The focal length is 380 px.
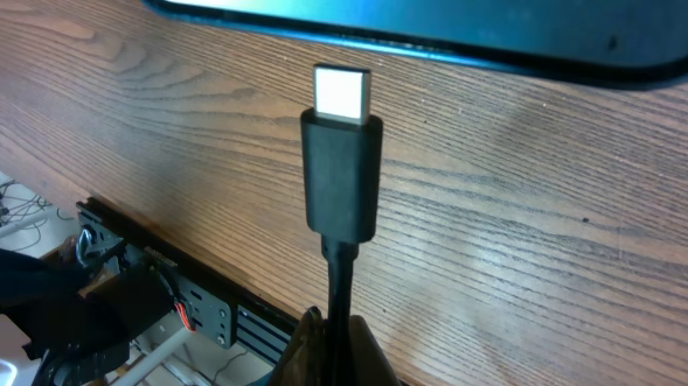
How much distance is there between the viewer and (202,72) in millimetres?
296

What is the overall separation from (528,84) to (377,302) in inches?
7.57

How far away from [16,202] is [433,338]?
11.253ft

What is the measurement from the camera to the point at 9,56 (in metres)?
0.43

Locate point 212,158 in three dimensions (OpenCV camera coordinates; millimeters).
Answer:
(-115, -31, 329)

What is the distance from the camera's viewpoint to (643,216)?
19.1 cm

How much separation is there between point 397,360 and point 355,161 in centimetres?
28.9

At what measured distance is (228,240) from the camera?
364mm

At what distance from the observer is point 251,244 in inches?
13.72

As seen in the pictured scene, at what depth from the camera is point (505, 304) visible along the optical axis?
0.25m

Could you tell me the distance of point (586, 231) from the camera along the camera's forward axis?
0.21 m

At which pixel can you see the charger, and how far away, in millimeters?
[341, 179], 75 millimeters

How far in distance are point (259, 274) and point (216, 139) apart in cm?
13.3

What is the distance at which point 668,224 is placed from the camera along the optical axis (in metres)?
0.19

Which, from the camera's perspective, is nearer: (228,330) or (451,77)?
(451,77)

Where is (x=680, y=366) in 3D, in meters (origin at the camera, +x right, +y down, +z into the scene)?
(0.189, 0.098, 0.211)

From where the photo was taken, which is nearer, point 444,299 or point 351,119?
point 351,119
